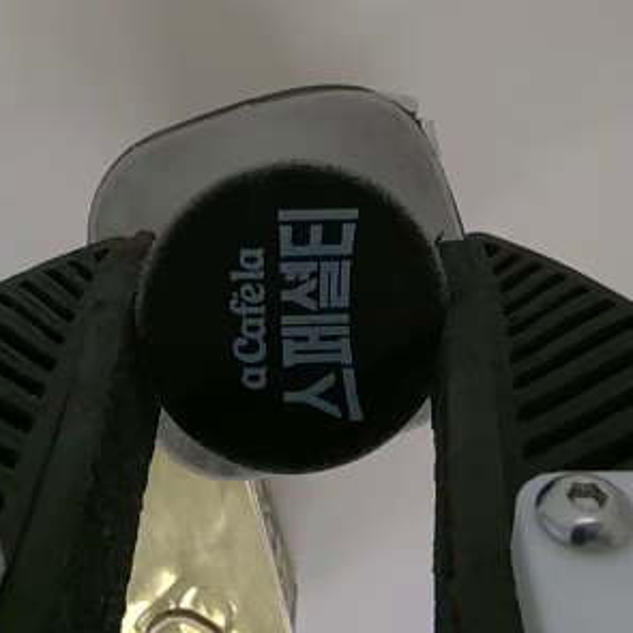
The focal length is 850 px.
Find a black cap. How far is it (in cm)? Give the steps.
Location: (295, 286)
Edge pixels: (291, 164), (291, 470)
Span in the image = 470 − 164 = 306 px
Physical span ≈ 3.6 cm
Depth = focal length × physical span / span in the image = 850 × 3.6 / 306 = 10.0 cm
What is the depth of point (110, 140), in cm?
26.3
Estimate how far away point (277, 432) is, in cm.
9.9
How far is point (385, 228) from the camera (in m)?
0.097
